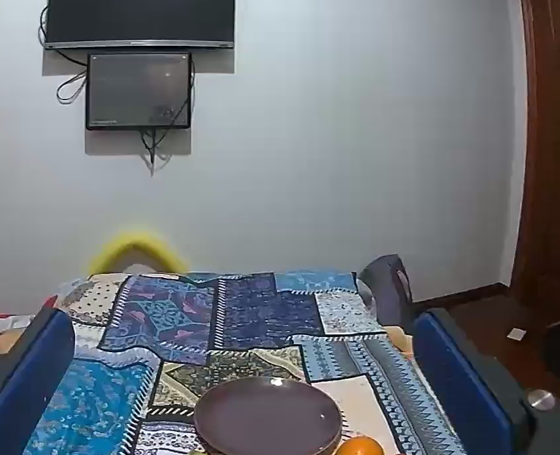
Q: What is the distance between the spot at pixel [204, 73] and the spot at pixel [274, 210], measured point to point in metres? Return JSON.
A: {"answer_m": 0.62}
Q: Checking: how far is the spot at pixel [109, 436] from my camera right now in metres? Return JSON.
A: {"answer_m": 0.44}
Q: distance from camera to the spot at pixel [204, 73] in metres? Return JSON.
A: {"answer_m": 1.48}
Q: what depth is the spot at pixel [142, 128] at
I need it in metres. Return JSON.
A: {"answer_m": 1.39}
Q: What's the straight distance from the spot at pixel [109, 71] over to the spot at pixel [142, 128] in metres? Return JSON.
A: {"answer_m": 0.25}
